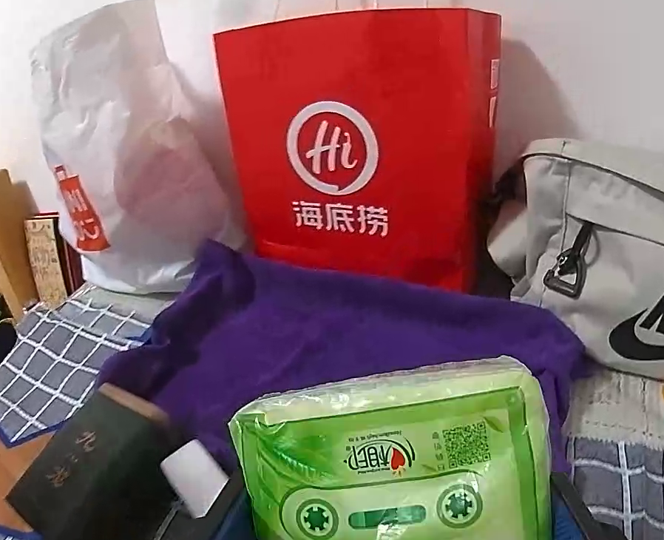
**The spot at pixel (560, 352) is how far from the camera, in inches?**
It's 11.9 inches away.

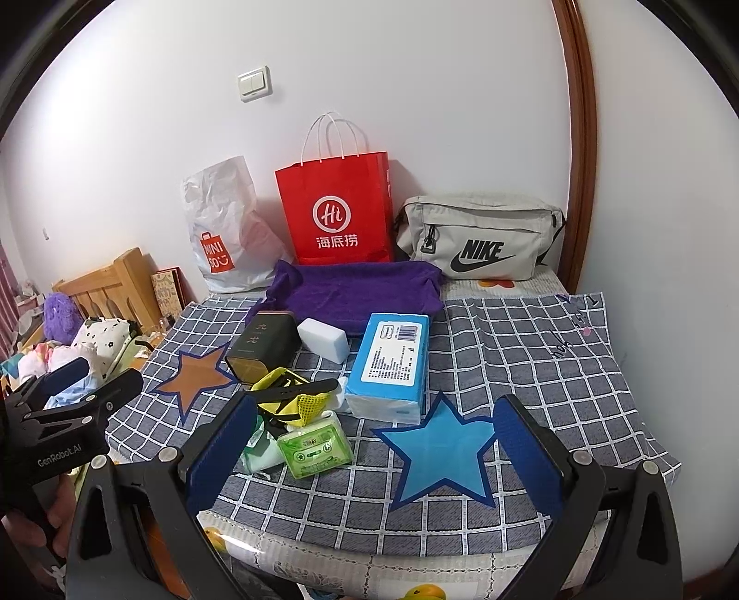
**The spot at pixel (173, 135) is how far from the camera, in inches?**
It's 22.6 inches away.

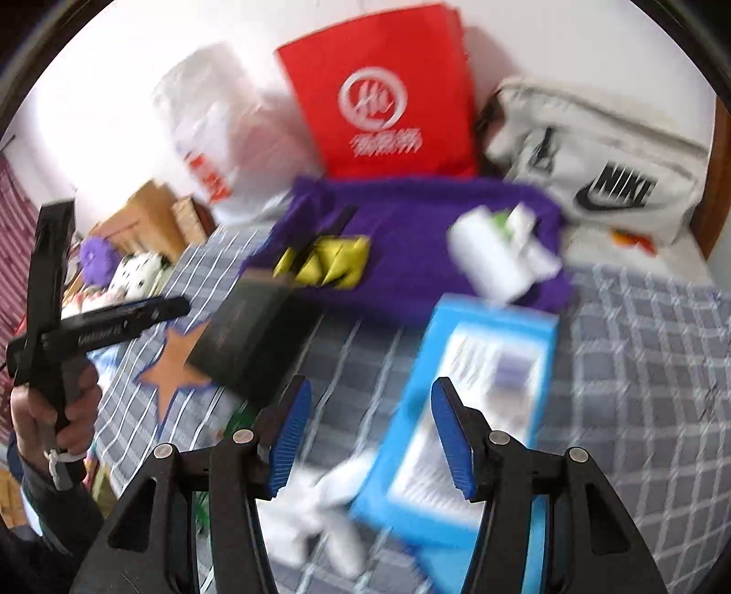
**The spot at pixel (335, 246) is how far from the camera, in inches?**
It's 12.6 inches away.

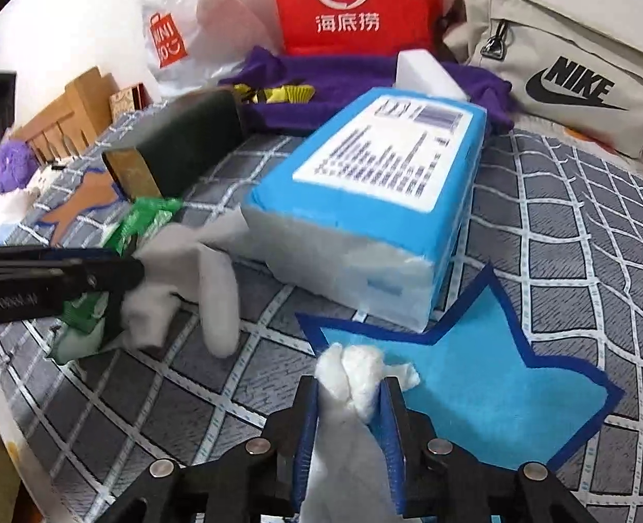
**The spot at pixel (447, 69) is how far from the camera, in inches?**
It's 13.3 inches away.

